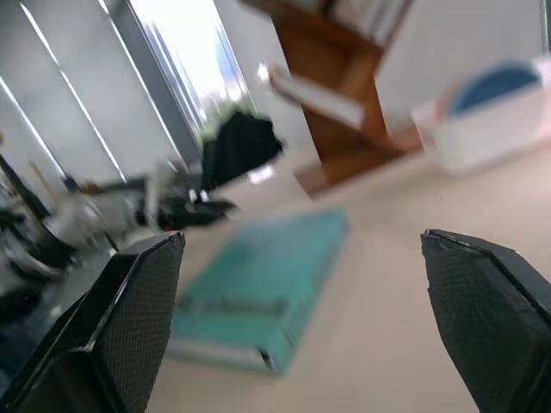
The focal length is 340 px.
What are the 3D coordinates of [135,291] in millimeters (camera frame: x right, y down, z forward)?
(-27, 17, 69)

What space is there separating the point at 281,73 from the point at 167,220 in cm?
29.1

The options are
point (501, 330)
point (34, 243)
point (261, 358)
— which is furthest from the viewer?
point (34, 243)

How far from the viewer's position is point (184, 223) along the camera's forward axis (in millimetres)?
488

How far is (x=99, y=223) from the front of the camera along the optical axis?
1.569ft

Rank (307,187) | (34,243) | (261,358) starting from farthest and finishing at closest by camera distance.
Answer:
(307,187)
(34,243)
(261,358)

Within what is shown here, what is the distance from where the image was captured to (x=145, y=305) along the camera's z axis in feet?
0.24

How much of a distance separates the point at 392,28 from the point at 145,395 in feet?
1.94

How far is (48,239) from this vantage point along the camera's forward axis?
1.528ft

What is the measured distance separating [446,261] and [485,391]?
1.16 inches

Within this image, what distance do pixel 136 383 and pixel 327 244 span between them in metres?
0.35

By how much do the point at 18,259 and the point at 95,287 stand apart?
1.601ft

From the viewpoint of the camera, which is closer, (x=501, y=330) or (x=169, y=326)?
(x=501, y=330)

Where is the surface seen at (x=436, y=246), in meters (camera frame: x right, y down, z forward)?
(0.046, 0.011, 0.094)

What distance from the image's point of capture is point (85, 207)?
1.559ft

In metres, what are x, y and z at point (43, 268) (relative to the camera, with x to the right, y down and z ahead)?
(-0.309, 0.083, 0.464)

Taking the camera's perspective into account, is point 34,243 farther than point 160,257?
Yes

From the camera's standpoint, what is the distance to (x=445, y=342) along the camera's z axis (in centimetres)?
8.8

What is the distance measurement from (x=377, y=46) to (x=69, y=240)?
0.55 m

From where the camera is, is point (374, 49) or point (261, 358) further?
point (374, 49)

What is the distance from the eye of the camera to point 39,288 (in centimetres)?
46.2

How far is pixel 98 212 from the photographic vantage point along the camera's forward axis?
0.48 metres

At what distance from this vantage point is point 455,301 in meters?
0.08
